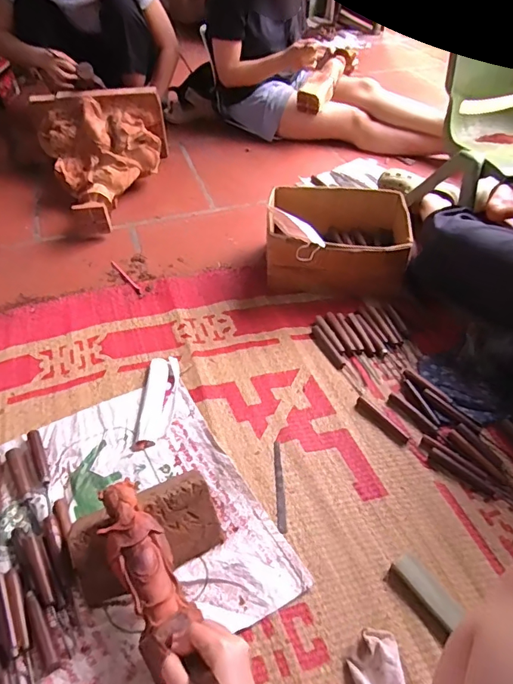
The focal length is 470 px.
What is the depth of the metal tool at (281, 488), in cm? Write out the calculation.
Edges: (277, 441), (282, 534)
Real size across the line of sight: about 15.8 cm
Size in pixels = sqrt((282 - 277)^2 + (534 - 441)^2) = 93 px
Distance from the camera = focal length * real size / size in pixels = 470 * 15.8 / 93 = 79.8 cm
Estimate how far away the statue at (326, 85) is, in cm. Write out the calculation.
Edges: (349, 48), (302, 112)
Real size across the line of sight: about 28.3 cm
Size in pixels = sqrt((349 - 302)^2 + (112 - 48)^2) = 79 px
Distance from the camera = focal length * real size / size in pixels = 470 * 28.3 / 79 = 168.4 cm
